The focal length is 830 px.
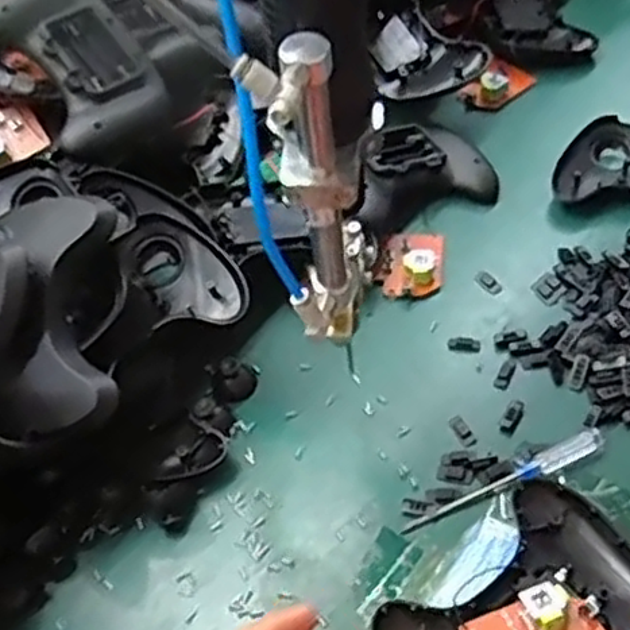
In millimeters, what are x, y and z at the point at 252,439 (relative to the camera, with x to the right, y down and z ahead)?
(-36, 73, 481)

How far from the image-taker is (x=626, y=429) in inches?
17.44

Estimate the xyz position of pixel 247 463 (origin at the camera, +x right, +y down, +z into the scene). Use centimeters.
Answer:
(-3.8, 8.5, 47.0)

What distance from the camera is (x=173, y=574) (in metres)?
0.43

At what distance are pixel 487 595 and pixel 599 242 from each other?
275 mm

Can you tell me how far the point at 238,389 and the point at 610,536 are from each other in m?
0.23

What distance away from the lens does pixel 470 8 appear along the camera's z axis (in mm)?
699

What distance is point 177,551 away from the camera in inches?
17.31

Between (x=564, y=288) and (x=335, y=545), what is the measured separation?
0.720ft

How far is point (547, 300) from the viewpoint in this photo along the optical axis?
20.18 inches

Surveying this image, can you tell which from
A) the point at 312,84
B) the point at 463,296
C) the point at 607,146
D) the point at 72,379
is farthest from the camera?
the point at 607,146

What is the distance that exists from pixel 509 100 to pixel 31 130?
353mm

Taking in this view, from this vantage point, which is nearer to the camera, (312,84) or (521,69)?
(312,84)

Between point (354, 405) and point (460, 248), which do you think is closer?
point (354, 405)

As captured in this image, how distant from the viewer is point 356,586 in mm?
412

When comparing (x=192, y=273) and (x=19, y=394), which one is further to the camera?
(x=192, y=273)

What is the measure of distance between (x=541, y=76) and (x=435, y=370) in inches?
12.21

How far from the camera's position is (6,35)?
569 mm

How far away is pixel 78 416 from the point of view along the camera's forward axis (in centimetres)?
41.3

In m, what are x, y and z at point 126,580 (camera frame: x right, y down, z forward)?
(-0.098, 0.139, 0.434)

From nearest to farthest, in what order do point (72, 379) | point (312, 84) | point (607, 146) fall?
1. point (312, 84)
2. point (72, 379)
3. point (607, 146)

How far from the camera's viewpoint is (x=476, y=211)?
0.58 meters

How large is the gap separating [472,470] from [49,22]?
401 mm
